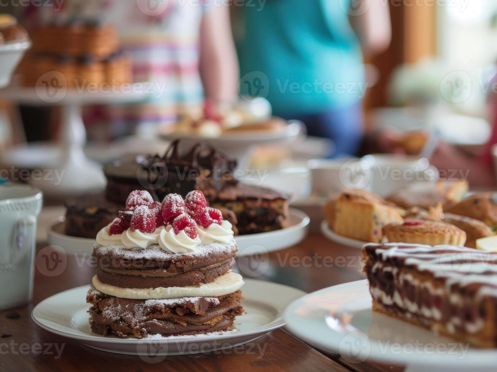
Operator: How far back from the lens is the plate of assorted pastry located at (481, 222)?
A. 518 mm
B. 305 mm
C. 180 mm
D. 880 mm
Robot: D
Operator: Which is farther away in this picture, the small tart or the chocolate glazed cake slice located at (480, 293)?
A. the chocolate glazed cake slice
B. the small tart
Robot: B
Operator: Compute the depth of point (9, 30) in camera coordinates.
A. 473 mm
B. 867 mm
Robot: B
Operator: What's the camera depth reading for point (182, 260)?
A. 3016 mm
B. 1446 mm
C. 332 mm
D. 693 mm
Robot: D
